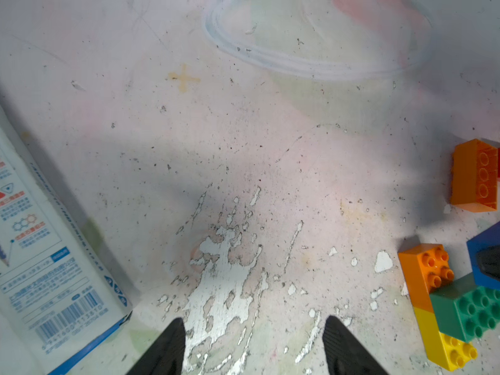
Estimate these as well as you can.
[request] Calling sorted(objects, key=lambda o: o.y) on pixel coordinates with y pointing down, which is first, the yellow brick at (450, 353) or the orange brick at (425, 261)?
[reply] The orange brick.
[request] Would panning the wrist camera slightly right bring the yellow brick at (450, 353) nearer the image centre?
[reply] Yes.
